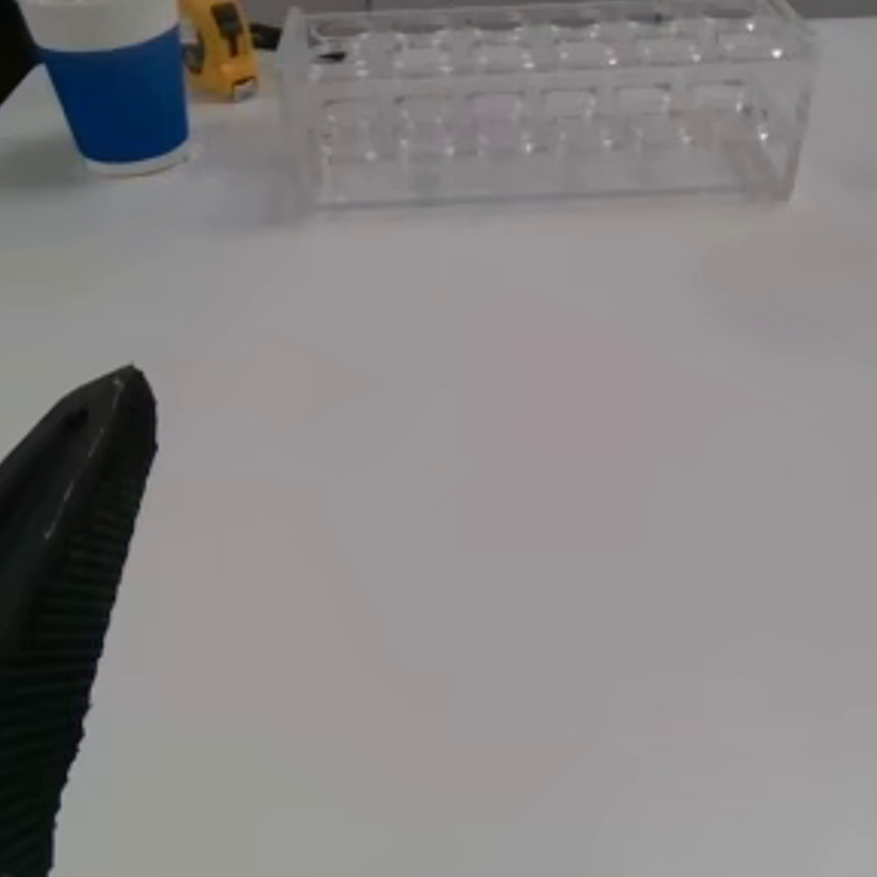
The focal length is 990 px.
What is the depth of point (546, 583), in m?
0.294
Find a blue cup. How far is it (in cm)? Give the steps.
Location: (105, 38)
Edges: (55, 88), (181, 52)
Size in pixels = sqrt((181 - 55)^2 + (88 - 52)^2) = 131 px
True size: about 6.4 cm
Distance = focal length * true size / size in pixels = 990 * 6.4 / 131 = 48.4 cm
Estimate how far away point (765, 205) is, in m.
0.459
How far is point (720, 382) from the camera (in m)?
0.363
